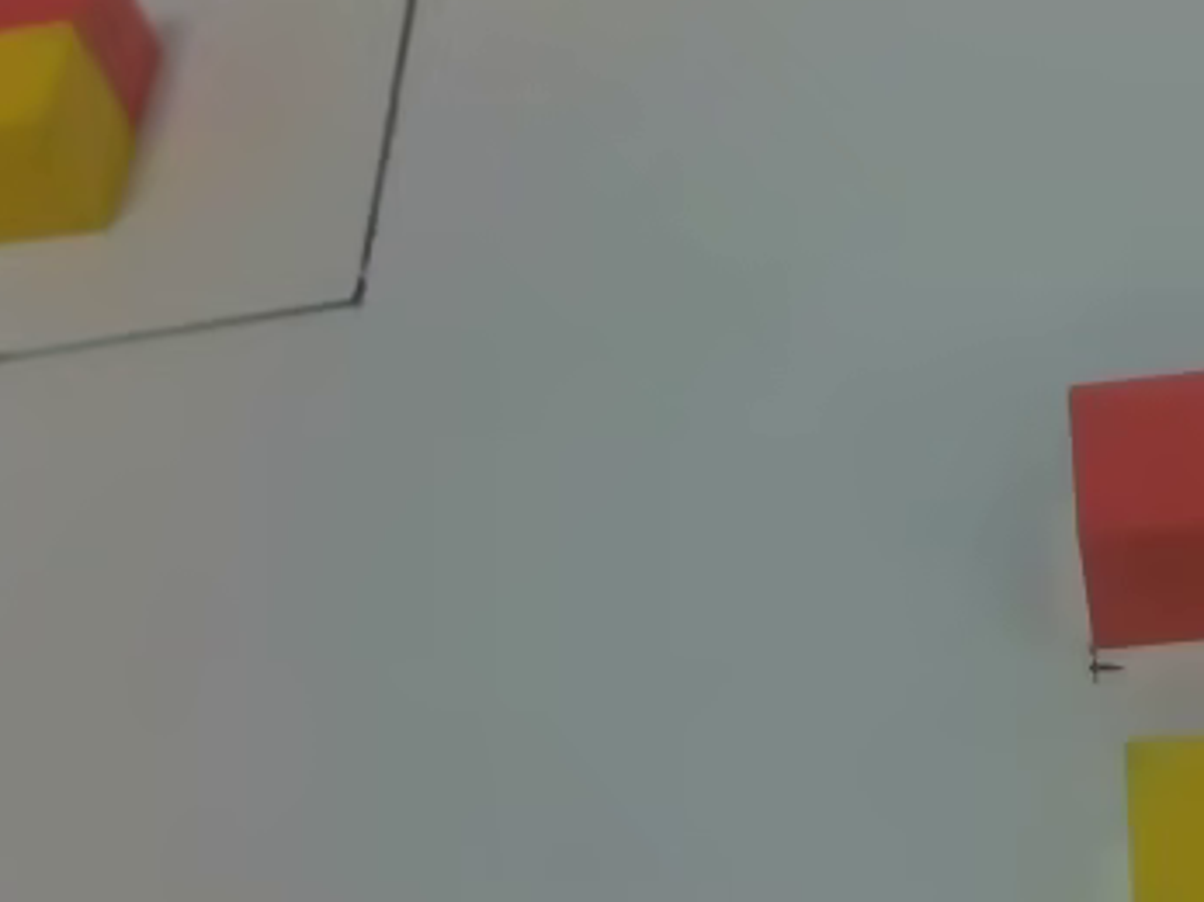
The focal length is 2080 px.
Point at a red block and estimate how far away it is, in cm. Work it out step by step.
Location: (1177, 490)
Endpoints: (1167, 377), (1191, 640)
Size in pixels = √((1191 - 1167)² + (640 - 377)²) = 264 px
Physical size ≈ 5.4 cm
Depth = focal length · physical size / size in pixels = 2080 · 5.4 / 264 = 42.5 cm
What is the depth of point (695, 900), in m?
0.413
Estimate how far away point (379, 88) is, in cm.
60.4
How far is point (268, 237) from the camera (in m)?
0.569
